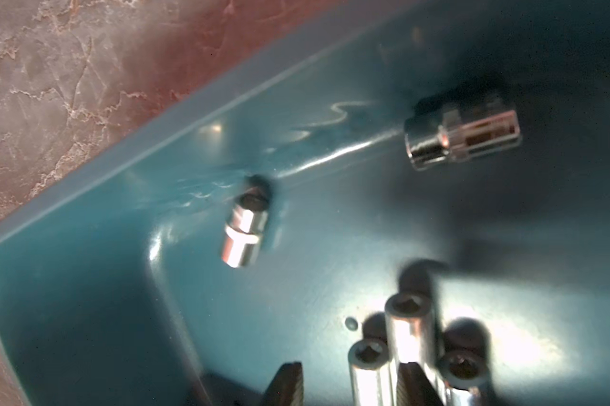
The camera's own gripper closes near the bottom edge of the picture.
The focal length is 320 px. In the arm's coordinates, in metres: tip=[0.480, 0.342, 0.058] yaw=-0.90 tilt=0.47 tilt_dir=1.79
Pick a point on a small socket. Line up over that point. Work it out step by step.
Small socket: pixel (367, 357)
Going straight down, the gripper lands at: (384, 312)
Offset right in the picture ≈ -0.003 m
Offset up in the picture ≈ -0.013 m
Picture right, in the arm's axes = (cos(yaw), sin(yaw)) = (cos(-0.90), sin(-0.90)) = (0.622, -0.783)
Picture up, in the arm's axes = (-sin(yaw), cos(yaw)) = (0.783, 0.622)
Move = offset right × picture right + offset up × picture up = -0.003 × (0.622, -0.783) + (-0.013) × (0.783, 0.622) = (-0.012, -0.006) m
Goal = tip + move = (0.480, 0.342) + (-0.012, -0.006) = (0.468, 0.336) m
Length of the move = √((-0.012)² + (-0.006)²) = 0.013 m
Lined up before moving (within 0.02 m)? 0.013 < 0.02, so yes
